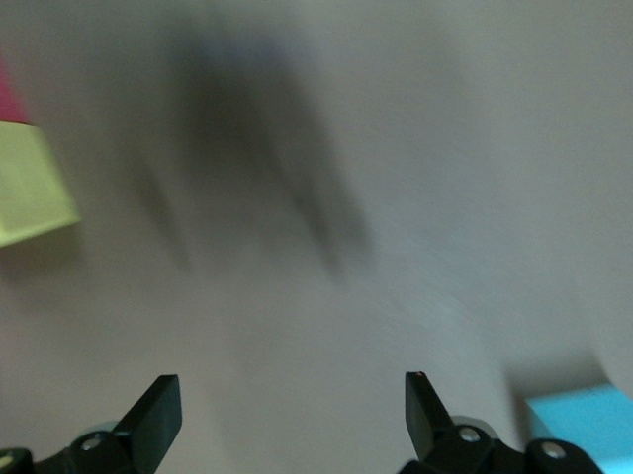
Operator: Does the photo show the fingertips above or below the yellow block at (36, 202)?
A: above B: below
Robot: B
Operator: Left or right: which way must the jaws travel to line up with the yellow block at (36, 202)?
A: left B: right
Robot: A
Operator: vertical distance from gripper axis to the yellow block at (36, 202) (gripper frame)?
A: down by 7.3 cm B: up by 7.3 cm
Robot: B
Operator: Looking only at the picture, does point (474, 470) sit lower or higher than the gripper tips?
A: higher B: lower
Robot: B
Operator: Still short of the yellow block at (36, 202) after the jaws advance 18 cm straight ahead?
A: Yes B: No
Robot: B
